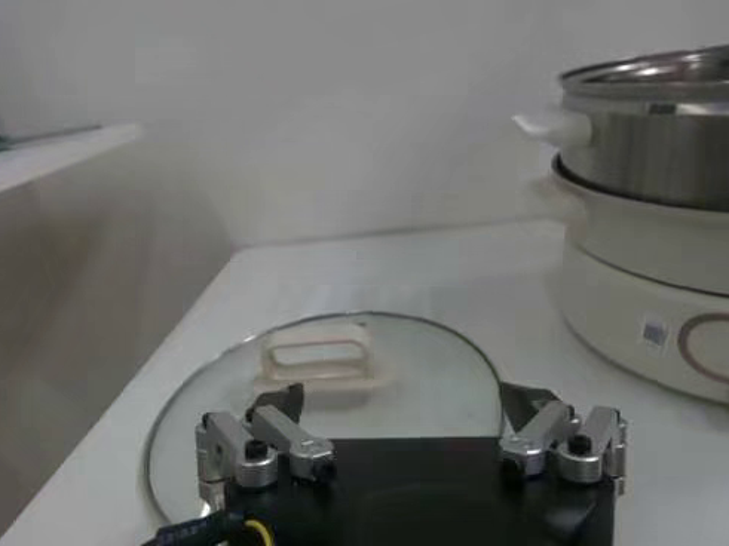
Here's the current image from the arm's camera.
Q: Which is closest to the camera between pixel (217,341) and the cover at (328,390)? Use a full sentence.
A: Of pixel (217,341) and the cover at (328,390), the shallower in depth is the cover at (328,390).
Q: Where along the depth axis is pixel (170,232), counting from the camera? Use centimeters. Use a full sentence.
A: From where the picture was taken, pixel (170,232) is about 78.2 centimeters away.
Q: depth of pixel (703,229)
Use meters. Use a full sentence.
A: The range from the camera to pixel (703,229) is 0.292 meters.
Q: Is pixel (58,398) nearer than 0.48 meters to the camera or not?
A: no
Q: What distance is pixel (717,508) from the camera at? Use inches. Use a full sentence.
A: From the viewpoint of this photo, pixel (717,508) is 10.6 inches away.
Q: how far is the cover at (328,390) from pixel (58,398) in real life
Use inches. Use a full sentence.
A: Pixel (58,398) and the cover at (328,390) sit about 30.6 inches from each other.
